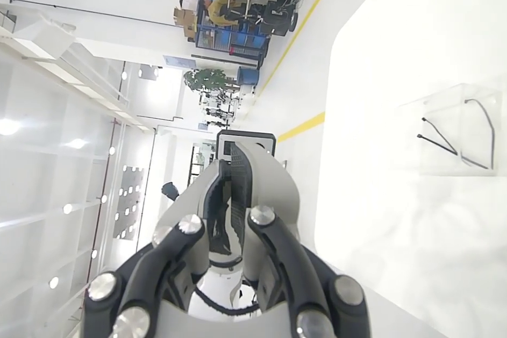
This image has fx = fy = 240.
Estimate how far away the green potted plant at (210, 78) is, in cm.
626.8
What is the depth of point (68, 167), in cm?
574.1
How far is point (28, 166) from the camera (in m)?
4.83
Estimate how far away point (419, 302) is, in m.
0.30
